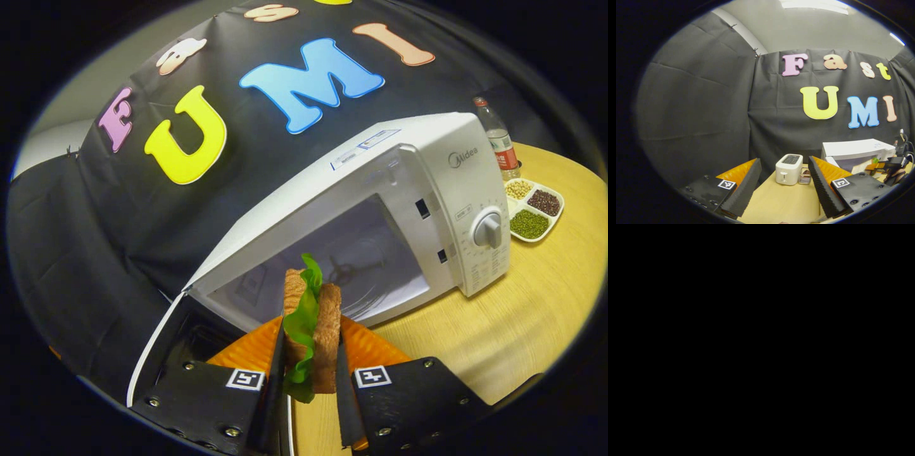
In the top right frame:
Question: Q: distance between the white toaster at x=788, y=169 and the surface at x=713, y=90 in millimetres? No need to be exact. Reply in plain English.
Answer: Around 746 millimetres, point to point.

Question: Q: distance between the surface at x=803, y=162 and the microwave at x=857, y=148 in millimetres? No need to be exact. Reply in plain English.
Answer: Around 516 millimetres, point to point.

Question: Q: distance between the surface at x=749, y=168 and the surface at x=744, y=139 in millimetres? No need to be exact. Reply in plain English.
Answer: Around 793 millimetres, point to point.

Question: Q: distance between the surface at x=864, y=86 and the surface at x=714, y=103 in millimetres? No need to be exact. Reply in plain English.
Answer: Around 1339 millimetres, point to point.

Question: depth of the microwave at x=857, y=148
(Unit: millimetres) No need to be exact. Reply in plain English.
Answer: Maybe 316 millimetres.

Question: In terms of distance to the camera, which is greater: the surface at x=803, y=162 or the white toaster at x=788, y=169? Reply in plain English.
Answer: The surface at x=803, y=162 is further away.

